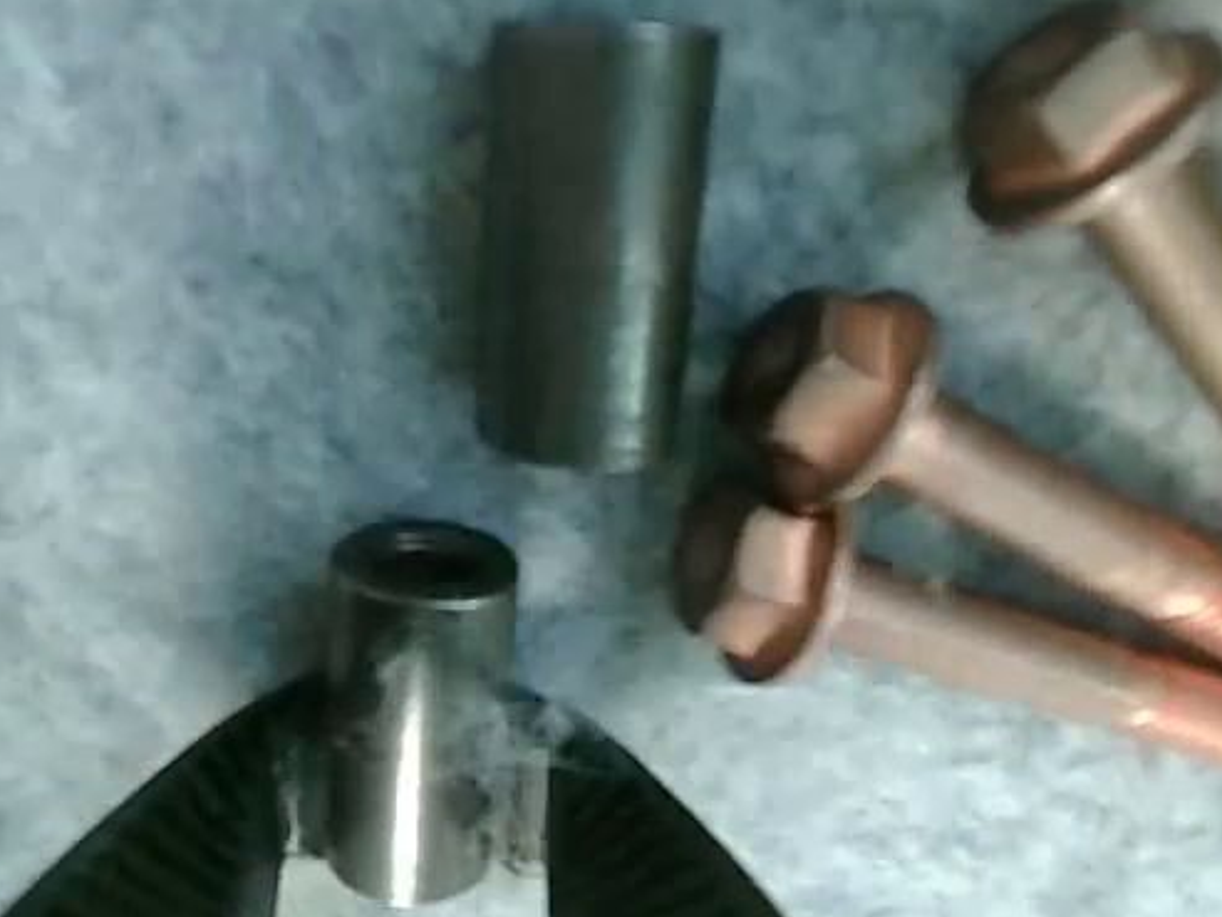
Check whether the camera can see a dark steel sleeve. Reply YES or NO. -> YES
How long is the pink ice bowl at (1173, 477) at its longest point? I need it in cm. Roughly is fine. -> not in the image
